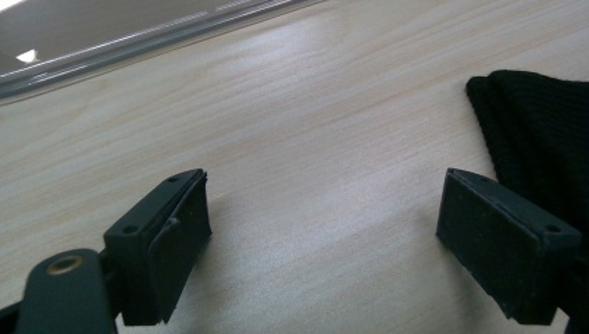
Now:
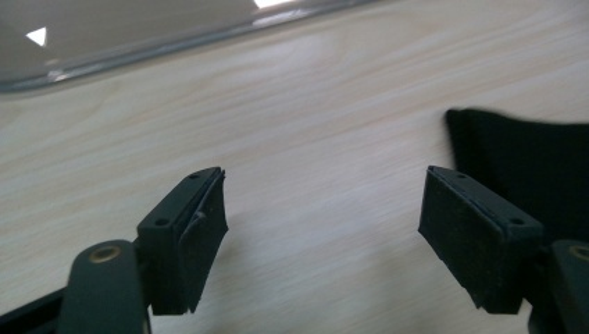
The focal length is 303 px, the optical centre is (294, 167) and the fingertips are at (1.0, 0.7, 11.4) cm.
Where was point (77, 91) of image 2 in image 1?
[60, 93]
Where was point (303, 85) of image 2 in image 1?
[306, 68]
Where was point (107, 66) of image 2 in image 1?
[92, 65]
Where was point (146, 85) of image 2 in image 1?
[135, 81]
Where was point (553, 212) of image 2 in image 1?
out of view
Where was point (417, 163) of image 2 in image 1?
[442, 140]
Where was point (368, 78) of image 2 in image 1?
[378, 55]
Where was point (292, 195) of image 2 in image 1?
[304, 185]
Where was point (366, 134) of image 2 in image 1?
[381, 113]
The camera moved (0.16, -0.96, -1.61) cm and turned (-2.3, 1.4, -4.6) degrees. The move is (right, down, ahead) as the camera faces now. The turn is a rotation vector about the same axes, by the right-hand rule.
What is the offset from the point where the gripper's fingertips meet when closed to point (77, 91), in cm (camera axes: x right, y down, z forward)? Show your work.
Same point in image 1: (60, 93)
Lens distortion: small
Without the rotation = (60, 93) rotated by (2.3, -1.4, 4.6) degrees = (52, 59)
Disparity in y = 59 − 91 = -32 px
Pixels from centre = 59 − 167 = -108 px
Depth = (focal length × move down − pixels from centre × move ahead) ÷ disparity = (303 × (-0.96) − (-108) × (-1.61)) ÷ (-32) = (-290.88 − 173.88) ÷ (-32) = -464.76 ÷ (-32) = 14.5 cm
Right of the camera ≈ -10.6 cm
Down from the camera ≈ -3.7 cm
Offset = (right, down, depth) − fingertips = (-10.6, -3.7, 14.5) − (1.0, 0.7, 11.4) = (-11.6, -4.4, 3.1) cm
Between the fingers? no
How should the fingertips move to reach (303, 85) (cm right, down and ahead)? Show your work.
Same point in image 1: (306, 68)
Lens distortion: small
Without the rotation = (306, 68) rotated by (2.3, -1.4, 4.6) degrees = (307, 55)
Disparity in y = 55 − 85 = -30 px
Pixels from centre = 55 − 167 = -112 px
Depth = (focal length × move down − pixels from centre × move ahead) ÷ disparity = (303 × (-0.96) − (-112) × (-1.61)) ÷ (-30) = (-290.88 − 180.32) ÷ (-30) = -471.2 ÷ (-30) = 15.7 cm
Right of the camera = (x − centre x) × depth ÷ focal length = (303 − 294) × 15.7 ÷ 303 = 0.5 cm
Down from the camera = (y − centre y) × depth ÷ focal length = (85 − 167) × 15.7 ÷ 303 = -4.2 cm
Offset = (right, down, depth) − fingertips = (0.5, -4.2, 15.7) − (1.0, 0.7, 11.4) = (-0.5, -4.9, 4.3) cm
Between the fingers? no
